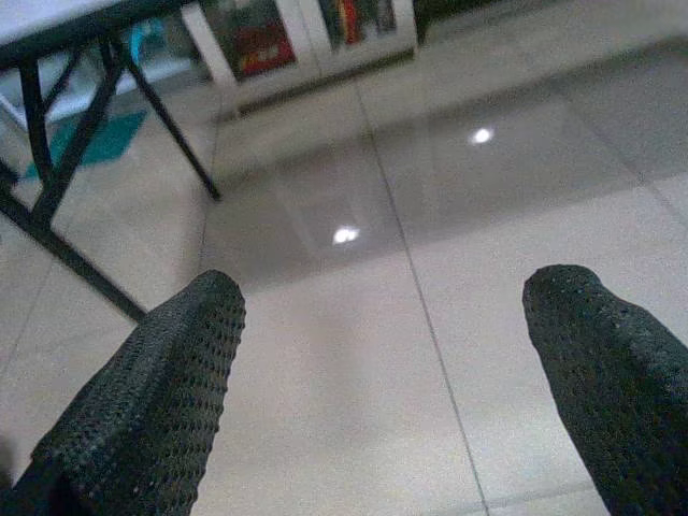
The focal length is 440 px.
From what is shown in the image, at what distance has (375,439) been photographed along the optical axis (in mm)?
784

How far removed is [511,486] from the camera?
0.685 metres

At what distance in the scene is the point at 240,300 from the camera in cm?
9.8

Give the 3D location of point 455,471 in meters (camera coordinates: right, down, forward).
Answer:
(0.183, 0.354, 0.721)

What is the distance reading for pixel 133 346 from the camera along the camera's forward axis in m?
0.069

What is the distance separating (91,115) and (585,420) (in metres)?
0.959

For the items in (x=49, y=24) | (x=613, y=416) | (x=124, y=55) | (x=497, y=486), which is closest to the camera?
(x=613, y=416)

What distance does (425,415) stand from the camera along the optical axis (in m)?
0.786

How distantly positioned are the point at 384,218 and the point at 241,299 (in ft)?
3.272

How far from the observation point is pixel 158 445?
6.2cm

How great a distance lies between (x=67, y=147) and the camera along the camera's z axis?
76.2cm

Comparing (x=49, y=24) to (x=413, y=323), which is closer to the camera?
(x=49, y=24)

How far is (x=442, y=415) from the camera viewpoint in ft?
2.555

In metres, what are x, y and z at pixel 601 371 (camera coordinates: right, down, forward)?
(0.041, 0.018, 0.069)

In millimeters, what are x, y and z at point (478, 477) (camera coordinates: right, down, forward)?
(217, 357, 705)

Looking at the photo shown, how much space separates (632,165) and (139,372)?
115.3 cm

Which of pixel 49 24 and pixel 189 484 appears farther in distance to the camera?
pixel 49 24

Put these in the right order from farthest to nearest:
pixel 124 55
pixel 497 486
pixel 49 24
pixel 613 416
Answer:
pixel 124 55
pixel 497 486
pixel 49 24
pixel 613 416

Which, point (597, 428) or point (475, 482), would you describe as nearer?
point (597, 428)

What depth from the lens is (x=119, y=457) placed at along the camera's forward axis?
5.6cm

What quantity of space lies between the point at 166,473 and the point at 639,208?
1.065 m

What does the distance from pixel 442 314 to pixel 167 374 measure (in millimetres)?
860

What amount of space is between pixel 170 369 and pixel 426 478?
765 mm
